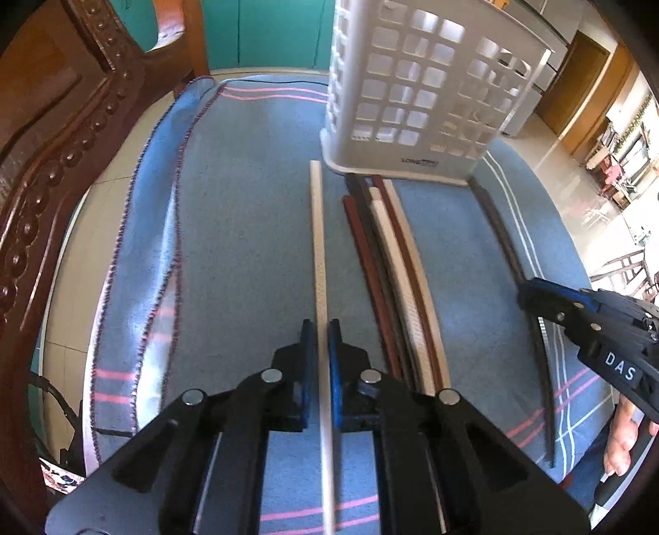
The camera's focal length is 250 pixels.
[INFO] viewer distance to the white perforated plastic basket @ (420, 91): 5 inches
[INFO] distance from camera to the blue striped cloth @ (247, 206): 6 inches
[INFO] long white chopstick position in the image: (317, 247)
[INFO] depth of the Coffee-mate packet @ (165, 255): not found
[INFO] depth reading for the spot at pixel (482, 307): 6 inches
